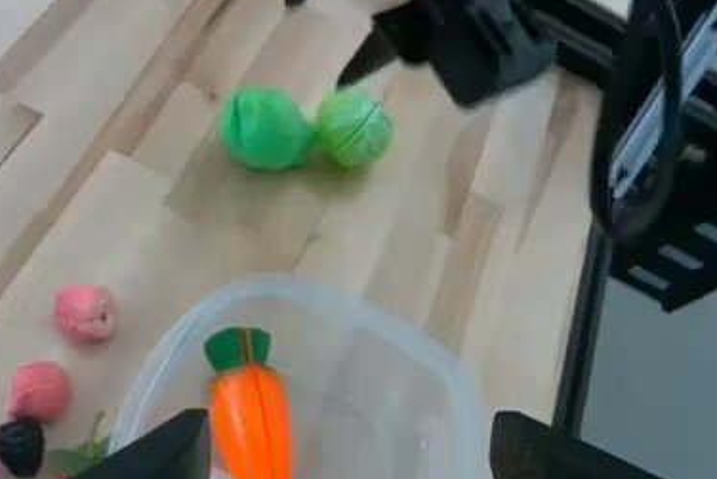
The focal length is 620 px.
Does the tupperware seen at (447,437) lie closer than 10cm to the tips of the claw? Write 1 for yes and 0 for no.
0
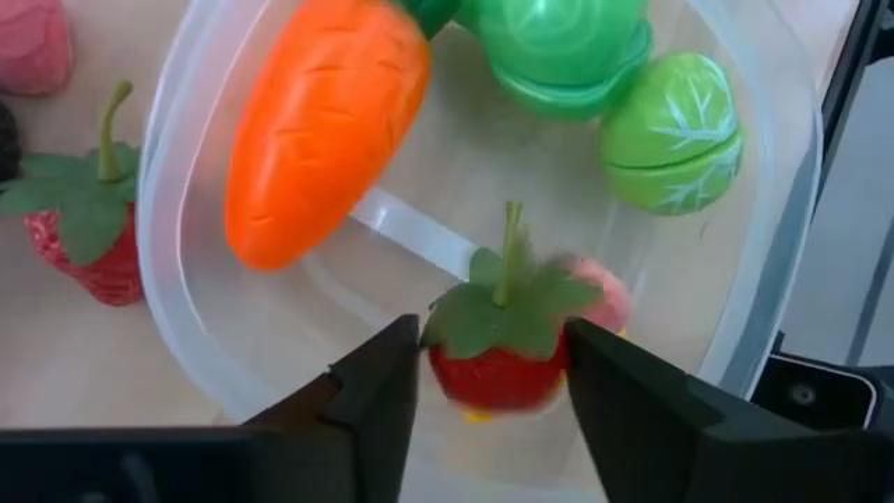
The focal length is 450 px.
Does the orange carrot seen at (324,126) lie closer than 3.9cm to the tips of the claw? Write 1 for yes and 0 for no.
0
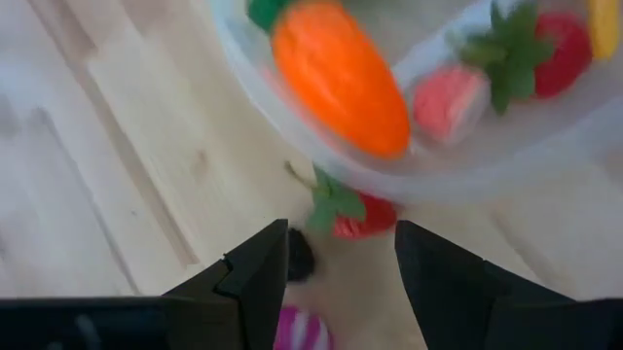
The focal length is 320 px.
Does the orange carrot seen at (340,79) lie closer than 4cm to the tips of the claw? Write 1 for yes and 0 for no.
0
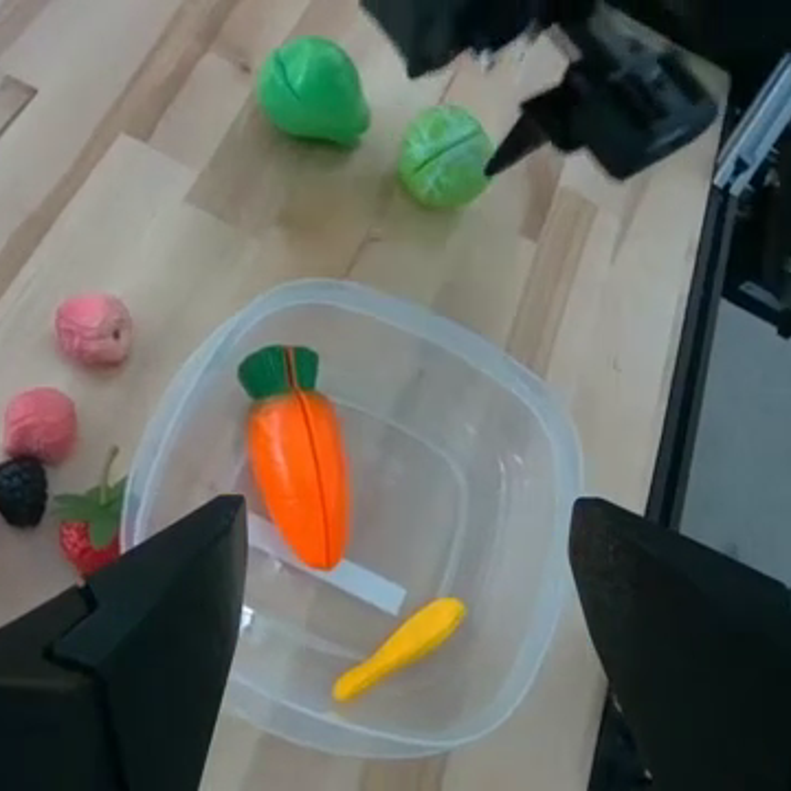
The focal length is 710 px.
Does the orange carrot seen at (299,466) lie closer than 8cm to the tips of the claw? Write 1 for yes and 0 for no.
0
